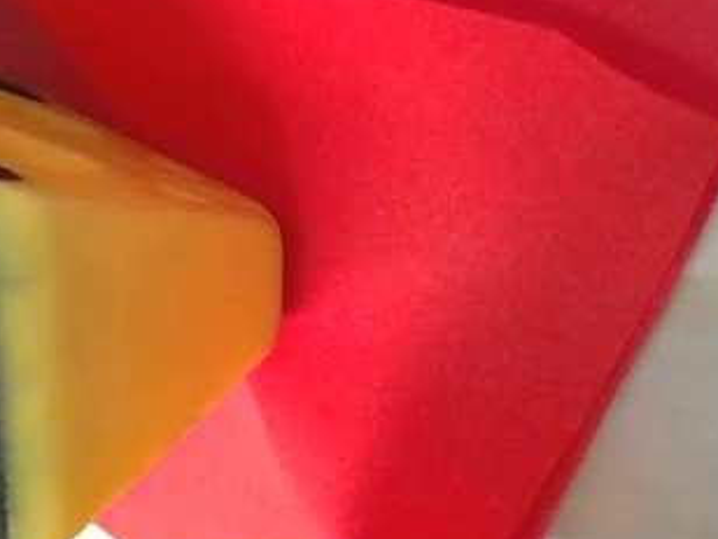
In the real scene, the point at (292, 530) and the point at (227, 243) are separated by 4.9 cm, point to point.
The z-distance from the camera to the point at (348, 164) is 9.7 cm.
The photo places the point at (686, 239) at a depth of 8.3 cm.
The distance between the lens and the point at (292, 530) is 12.0 cm.
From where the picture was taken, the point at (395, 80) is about 9.1 cm away.
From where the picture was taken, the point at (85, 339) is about 6.9 cm away.
